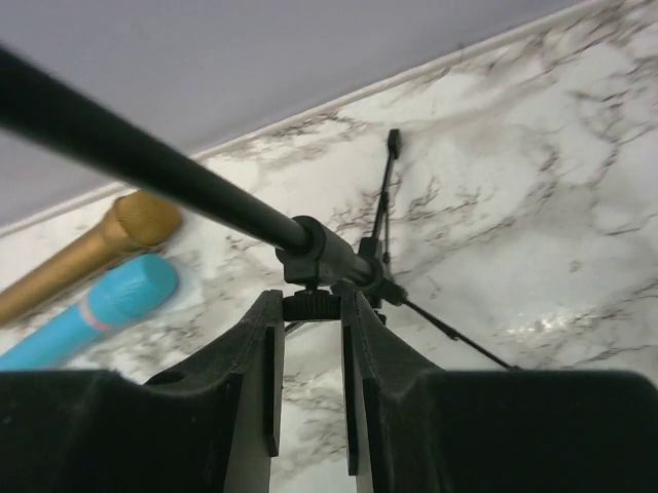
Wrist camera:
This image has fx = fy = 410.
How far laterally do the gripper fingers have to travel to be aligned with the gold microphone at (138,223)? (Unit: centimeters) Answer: Close to 14.4 centimeters left.
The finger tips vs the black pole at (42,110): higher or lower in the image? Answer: In the image, the finger tips appear lower than the black pole at (42,110).
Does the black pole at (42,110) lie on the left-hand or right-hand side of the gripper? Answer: It's left for the black pole at (42,110).
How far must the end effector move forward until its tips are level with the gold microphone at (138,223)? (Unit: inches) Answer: I'd say 5.4 inches.
